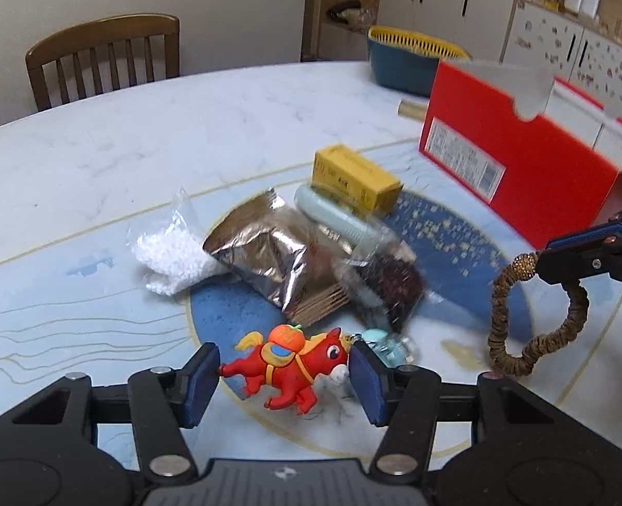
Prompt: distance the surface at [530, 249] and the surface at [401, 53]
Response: Just about 13.3 inches.

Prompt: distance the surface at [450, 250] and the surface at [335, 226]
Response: Just about 4.0 inches.

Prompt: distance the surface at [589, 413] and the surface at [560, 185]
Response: Just about 7.0 inches.

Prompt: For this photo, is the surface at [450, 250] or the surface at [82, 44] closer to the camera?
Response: The closer one is the surface at [450, 250].

